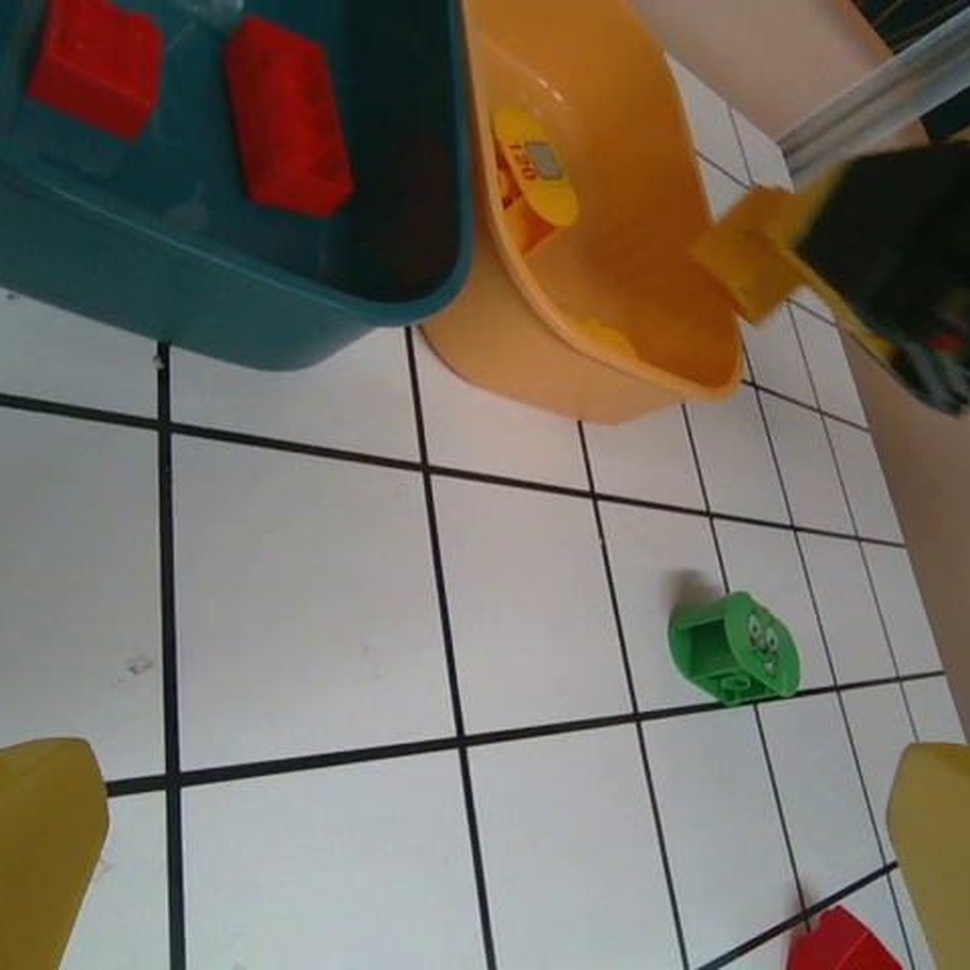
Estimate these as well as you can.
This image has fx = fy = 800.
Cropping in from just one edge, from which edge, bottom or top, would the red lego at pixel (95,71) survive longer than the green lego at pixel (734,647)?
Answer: bottom
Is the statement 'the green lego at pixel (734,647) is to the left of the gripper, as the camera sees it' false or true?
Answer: false
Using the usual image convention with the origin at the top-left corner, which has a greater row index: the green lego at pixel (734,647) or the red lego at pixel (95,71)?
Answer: the green lego
